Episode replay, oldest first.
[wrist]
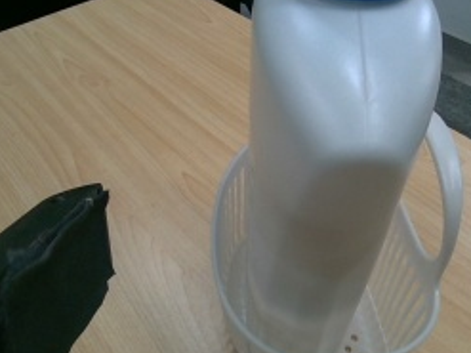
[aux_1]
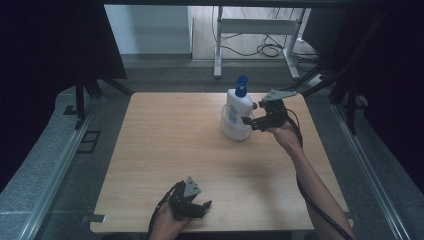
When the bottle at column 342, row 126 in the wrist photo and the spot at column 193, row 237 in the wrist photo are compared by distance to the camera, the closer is the bottle at column 342, row 126 in the wrist photo.
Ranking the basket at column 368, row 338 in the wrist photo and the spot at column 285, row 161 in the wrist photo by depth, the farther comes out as the basket at column 368, row 338 in the wrist photo.
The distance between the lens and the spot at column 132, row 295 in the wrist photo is 27 cm.
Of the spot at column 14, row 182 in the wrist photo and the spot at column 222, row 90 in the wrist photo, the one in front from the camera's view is the spot at column 14, row 182 in the wrist photo.
